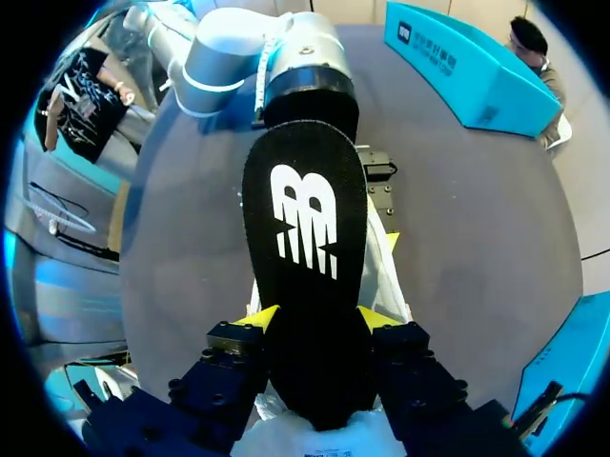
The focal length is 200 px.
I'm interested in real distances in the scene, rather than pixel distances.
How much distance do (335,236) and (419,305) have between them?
144mm

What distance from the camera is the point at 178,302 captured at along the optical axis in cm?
20.2

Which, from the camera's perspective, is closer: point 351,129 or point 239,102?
point 351,129

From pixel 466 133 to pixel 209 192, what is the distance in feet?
1.31

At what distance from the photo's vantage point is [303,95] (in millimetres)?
100

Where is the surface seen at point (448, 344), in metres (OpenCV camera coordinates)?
(0.144, 0.122, 0.162)

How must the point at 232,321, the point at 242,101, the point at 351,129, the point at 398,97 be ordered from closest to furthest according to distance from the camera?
the point at 351,129 → the point at 232,321 → the point at 398,97 → the point at 242,101

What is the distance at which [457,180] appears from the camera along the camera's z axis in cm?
20.8

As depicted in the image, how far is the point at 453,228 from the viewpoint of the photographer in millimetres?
194

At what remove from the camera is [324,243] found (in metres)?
0.10

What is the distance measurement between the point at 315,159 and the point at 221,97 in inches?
9.42

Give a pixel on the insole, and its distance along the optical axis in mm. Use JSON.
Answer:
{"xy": [306, 237], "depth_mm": 100}

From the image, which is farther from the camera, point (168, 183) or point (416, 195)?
point (168, 183)

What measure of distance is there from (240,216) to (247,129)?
0.466ft

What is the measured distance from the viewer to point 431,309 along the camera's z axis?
0.577 feet

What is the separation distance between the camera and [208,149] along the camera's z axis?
26.0 centimetres

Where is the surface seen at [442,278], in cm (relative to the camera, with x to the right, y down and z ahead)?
(13.4, 4.8, 18.3)

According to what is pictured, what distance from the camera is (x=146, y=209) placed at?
0.25m
